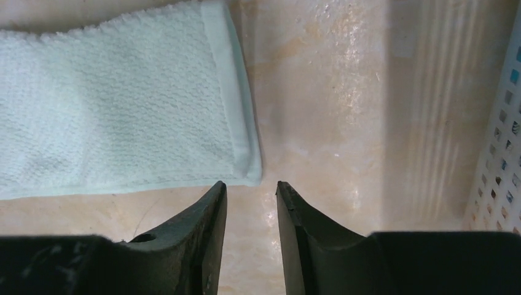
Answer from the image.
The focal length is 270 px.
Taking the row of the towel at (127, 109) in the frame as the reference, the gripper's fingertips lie below it.
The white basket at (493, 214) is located 14.0 cm from the end effector's fingertips.
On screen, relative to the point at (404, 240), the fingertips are higher.
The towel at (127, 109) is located 9.2 cm from the end effector's fingertips.
